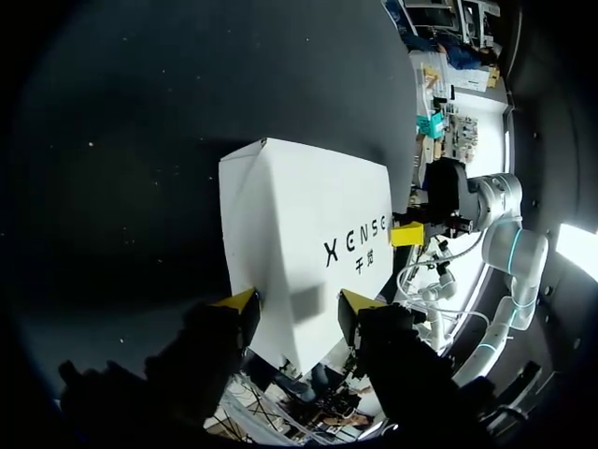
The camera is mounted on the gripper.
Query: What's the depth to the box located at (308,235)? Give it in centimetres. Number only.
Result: 10
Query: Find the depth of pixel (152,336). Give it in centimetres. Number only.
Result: 9
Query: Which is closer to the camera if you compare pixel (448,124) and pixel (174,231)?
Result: pixel (174,231)
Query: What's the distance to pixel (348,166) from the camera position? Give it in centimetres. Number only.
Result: 14
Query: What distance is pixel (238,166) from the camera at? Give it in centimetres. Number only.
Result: 10
